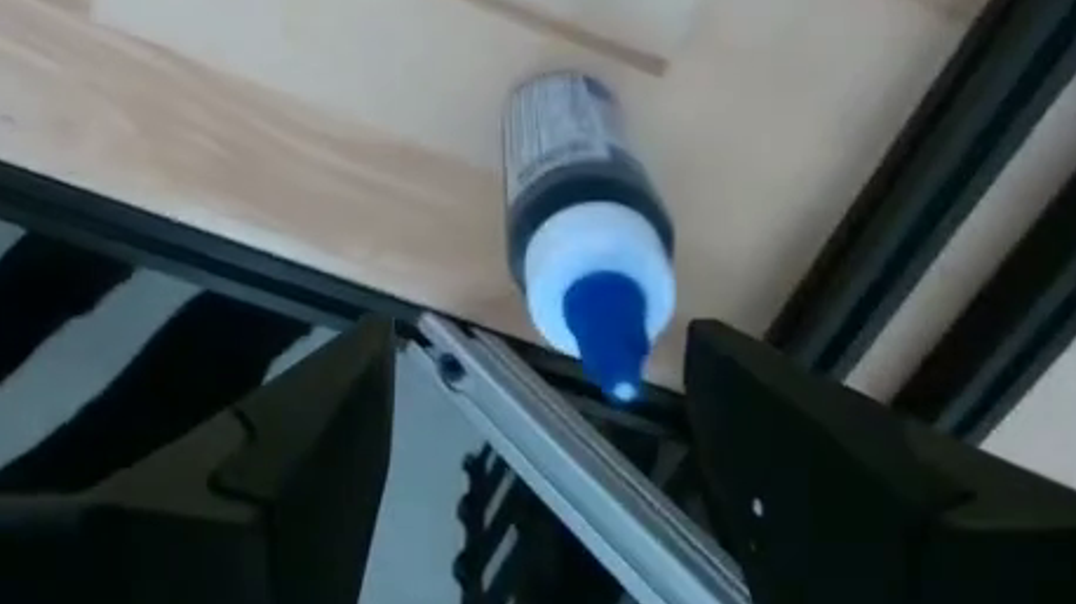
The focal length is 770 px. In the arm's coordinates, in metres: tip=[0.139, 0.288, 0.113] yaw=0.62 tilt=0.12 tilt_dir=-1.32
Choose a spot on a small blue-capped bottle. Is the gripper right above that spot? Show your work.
Small blue-capped bottle: at (574, 226)
Spot straight below the gripper: (532, 153)
Offset right in the picture ≈ 0.008 m
Offset up in the picture ≈ -0.006 m
Picture right, in the arm's axes = (cos(yaw), sin(yaw)) = (cos(0.62), sin(0.62)) = (0.814, 0.581)
Picture up, in the arm's axes = (-sin(yaw), cos(yaw)) = (-0.581, 0.814)
Move = offset right × picture right + offset up × picture up = 0.008 × (0.814, 0.581) + (-0.006) × (-0.581, 0.814) = (0.010, 0.000) m
Target = tip + move = (0.139, 0.288) + (0.010, 0.000) = (0.149, 0.288) m
Distance to move = √(0.010² + 0.000²) = 0.010 m
Lined up (within 0.02 m)? 0.010 < 0.02, so yes
